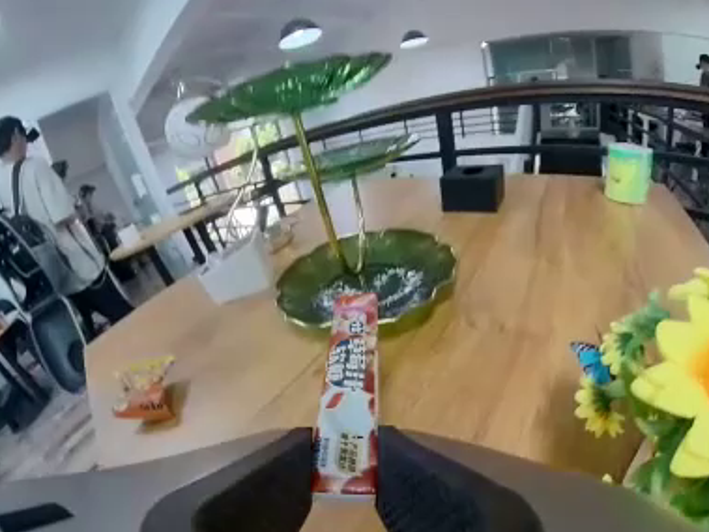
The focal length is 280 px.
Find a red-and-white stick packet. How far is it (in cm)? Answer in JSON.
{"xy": [347, 428], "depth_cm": 10.9}
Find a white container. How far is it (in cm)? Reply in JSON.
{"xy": [242, 270], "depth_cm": 46.6}
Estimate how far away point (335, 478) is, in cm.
9.9
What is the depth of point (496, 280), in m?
0.334
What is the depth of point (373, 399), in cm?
11.7
